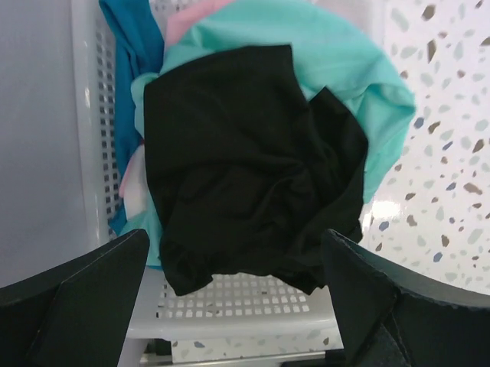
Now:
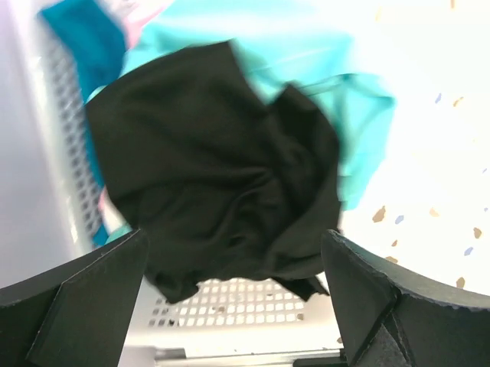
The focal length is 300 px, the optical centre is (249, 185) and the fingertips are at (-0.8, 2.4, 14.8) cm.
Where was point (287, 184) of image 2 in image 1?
[315, 176]
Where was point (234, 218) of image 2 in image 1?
[269, 202]
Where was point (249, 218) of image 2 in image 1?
[279, 205]
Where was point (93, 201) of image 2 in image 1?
[114, 186]
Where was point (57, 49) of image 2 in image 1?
[105, 35]
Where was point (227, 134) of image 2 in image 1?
[271, 124]
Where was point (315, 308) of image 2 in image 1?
[317, 301]
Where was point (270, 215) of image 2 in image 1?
[299, 204]
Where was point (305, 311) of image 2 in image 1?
[307, 304]
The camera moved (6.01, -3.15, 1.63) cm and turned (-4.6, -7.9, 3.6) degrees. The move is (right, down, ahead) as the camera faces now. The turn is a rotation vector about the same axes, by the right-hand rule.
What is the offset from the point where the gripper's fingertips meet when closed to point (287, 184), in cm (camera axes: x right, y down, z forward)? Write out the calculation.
In image 1: (315, 176)
Lens distortion: small
Without the rotation = (315, 176) rotated by (4.6, 7.9, -3.6) degrees = (359, 145)
Parallax in x = 359 - 287 = 72 px
Pixels from centre = 359 - 249 = 110 px
Depth = (focal length * move right - pixels from centre * move ahead) / parallax = (300 * 6.01 - 110 * 1.63) / 72 = (1803 - 179.3) / 72 = 1623.7 / 72 = 22.6 cm
Right of the camera = (x - centre x) * depth / focal length = (287 - 249) * 22.6 / 300 = 2.9 cm
Down from the camera = (y - centre y) * depth / focal length = (184 - 185) * 22.6 / 300 = -0.1 cm
Offset = (right, down, depth) - fingertips = (2.9, -0.1, 22.6) - (-0.8, 2.4, 14.8) = (3.7, -2.5, 7.8) cm
If I closed now, would that point be between the fingertips? no
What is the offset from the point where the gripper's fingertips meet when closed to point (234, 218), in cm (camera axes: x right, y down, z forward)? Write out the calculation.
In image 1: (269, 202)
Lens distortion: small
Without the rotation = (269, 202) rotated by (4.6, 7.9, -3.6) degrees = (311, 175)
Parallax in x = 311 - 234 = 77 px
Pixels from centre = 311 - 249 = 62 px
Depth = (focal length * move right - pixels from centre * move ahead) / parallax = (300 * 6.01 - 62 * 1.63) / 77 = (1803 - 101.06) / 77 = 1701.94 / 77 = 22.1 cm
Right of the camera = (x - centre x) * depth / focal length = (234 - 249) * 22.1 / 300 = -1.1 cm
Down from the camera = (y - centre y) * depth / focal length = (218 - 185) * 22.1 / 300 = 2.4 cm
Offset = (right, down, depth) - fingertips = (-1.1, 2.4, 22.1) - (-0.8, 2.4, 14.8) = (-0.3, 0.0, 7.3) cm
If I closed now, would that point be between the fingertips? no
